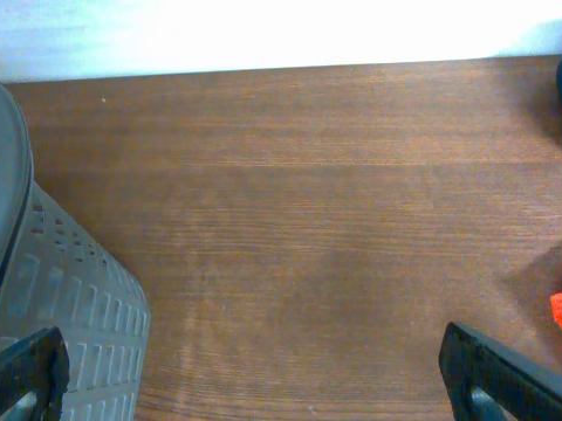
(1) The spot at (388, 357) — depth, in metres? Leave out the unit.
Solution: 0.368
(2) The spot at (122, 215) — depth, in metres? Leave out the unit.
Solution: 0.442
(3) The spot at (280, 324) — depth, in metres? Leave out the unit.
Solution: 0.385
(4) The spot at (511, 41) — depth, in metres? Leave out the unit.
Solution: 0.469
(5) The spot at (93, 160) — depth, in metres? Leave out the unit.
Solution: 0.474
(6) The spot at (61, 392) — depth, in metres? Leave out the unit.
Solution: 0.091
